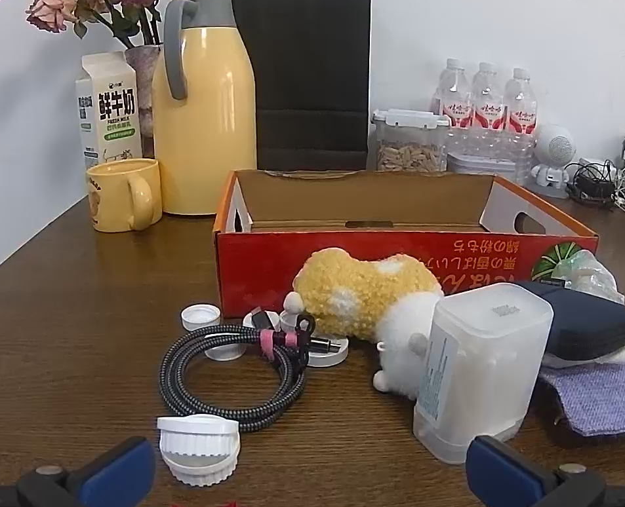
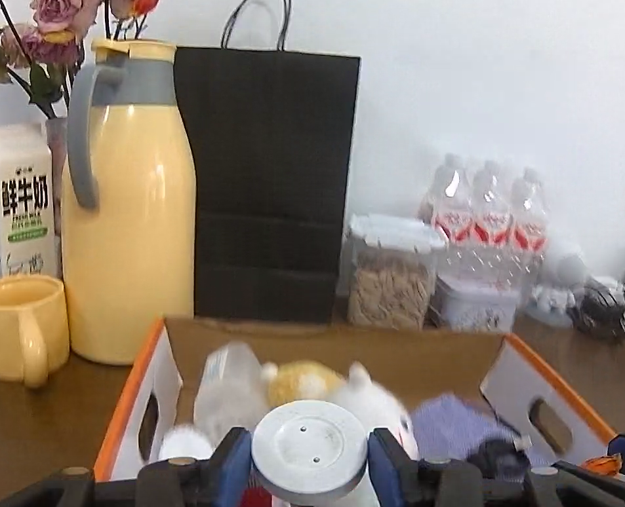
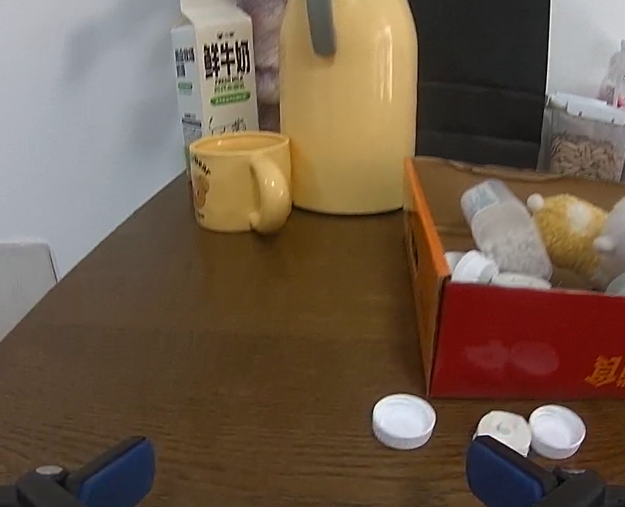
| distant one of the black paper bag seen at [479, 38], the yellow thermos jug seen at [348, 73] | black paper bag |
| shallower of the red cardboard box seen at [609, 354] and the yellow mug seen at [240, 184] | red cardboard box |
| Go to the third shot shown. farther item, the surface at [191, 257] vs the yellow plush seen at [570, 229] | surface at [191, 257] |
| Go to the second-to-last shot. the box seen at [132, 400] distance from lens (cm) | 28.4 |
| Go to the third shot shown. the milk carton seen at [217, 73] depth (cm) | 51.5 |
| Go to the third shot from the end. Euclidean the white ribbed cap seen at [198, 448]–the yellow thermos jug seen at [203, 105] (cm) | 46.6 |
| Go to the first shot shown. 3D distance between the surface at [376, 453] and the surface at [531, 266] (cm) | 22.7 |
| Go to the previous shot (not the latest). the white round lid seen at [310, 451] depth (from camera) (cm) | 12.8 |
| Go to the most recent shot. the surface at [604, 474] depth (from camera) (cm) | 18.5 |
